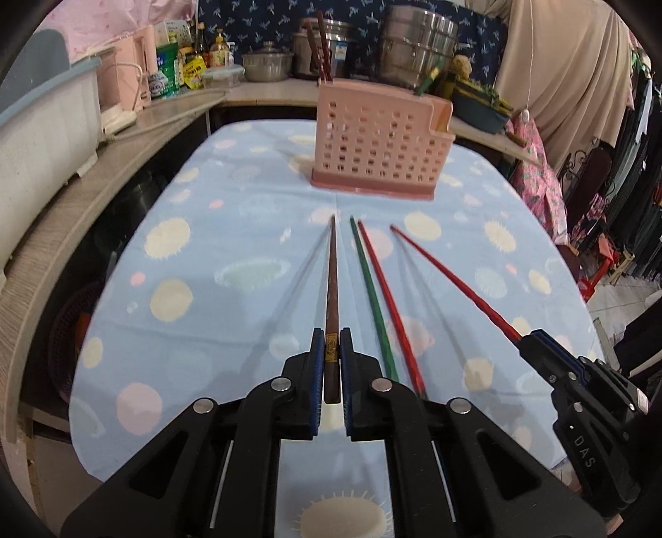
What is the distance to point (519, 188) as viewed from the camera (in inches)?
29.97

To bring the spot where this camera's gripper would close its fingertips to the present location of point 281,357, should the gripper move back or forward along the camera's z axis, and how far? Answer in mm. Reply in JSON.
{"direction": "forward", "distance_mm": 60}

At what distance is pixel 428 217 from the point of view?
0.324 m

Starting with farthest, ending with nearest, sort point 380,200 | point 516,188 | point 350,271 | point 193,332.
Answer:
point 516,188
point 380,200
point 350,271
point 193,332

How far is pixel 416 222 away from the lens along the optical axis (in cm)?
31.4

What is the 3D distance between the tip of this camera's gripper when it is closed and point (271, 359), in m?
0.084

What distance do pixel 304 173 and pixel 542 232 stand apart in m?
0.452

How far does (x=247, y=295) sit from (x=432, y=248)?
8.39 inches

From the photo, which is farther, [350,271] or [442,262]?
[442,262]

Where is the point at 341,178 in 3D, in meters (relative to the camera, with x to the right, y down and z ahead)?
(0.012, -0.122, 0.330)

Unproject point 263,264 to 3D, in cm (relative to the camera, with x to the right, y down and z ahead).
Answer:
(-6.8, -0.4, 24.6)

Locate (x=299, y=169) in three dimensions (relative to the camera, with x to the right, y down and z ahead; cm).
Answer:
(-5.0, -15.2, 36.8)

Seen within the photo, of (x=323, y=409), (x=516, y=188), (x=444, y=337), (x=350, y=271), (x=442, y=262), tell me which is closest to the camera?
(x=323, y=409)

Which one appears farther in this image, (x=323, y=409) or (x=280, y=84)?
(x=280, y=84)

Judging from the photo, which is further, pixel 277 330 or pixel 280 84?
pixel 280 84

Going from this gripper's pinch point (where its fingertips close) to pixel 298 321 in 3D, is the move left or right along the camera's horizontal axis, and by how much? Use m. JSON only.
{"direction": "left", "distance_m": 0.028}

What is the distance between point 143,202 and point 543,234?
0.825 metres

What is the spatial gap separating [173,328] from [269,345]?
9.0cm

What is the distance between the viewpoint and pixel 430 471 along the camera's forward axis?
0.041 m

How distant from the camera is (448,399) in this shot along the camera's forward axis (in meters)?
0.178

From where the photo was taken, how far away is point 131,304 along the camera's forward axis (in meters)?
0.195

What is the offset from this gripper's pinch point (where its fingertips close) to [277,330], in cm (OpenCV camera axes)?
(-4.5, 1.7, 7.4)

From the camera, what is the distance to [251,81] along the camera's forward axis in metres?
0.684

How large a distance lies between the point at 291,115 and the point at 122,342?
63.3 cm

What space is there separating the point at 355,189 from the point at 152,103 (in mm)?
649

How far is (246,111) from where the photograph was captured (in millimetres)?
569

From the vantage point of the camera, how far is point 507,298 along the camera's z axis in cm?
25.2
